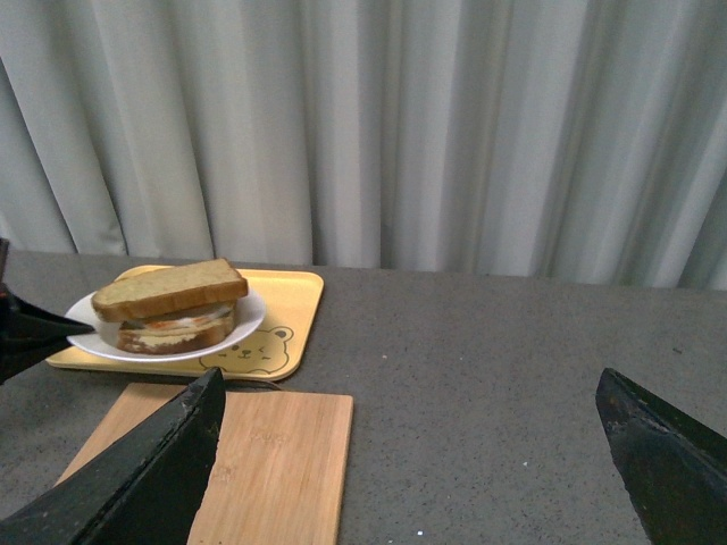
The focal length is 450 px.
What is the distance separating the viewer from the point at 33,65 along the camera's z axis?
0.584 m

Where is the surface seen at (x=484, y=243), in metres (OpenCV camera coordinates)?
(0.194, -0.056, 0.731)

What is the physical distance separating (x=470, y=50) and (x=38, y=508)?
63.2 cm

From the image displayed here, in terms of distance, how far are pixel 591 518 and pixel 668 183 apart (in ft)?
1.643

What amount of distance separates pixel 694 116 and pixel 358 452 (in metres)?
0.606

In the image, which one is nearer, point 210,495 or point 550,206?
point 210,495

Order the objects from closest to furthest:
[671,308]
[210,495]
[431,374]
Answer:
[210,495] → [431,374] → [671,308]

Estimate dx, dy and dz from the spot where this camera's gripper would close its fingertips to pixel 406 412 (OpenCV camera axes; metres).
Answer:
(0.035, 0.115, 0.362)

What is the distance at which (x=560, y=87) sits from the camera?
0.575 m

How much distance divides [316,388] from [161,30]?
1.576 ft

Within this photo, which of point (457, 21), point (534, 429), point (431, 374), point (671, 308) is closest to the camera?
point (534, 429)

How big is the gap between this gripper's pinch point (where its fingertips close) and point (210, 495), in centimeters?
33.7

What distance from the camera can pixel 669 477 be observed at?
79 mm

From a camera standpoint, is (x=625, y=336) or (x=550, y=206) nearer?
(x=625, y=336)

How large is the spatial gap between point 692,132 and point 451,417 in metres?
0.509

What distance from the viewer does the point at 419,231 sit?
28.03 inches

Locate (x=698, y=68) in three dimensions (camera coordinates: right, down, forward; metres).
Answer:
(0.419, -0.264, 0.563)

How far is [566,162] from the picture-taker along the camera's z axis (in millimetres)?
642

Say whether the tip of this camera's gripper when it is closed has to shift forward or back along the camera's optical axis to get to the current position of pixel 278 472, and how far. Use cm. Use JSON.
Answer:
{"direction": "forward", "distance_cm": 28.4}

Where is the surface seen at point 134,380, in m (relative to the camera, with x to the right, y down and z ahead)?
(-0.258, 0.115, 0.505)

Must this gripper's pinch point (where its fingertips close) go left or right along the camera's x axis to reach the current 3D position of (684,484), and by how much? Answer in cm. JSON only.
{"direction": "right", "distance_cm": 4.6}

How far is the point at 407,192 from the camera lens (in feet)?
2.271

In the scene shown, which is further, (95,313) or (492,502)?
(95,313)

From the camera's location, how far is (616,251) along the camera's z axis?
0.681m

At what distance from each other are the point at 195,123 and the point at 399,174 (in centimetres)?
30.3

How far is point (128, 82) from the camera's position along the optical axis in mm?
573

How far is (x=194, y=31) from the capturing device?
0.574 meters
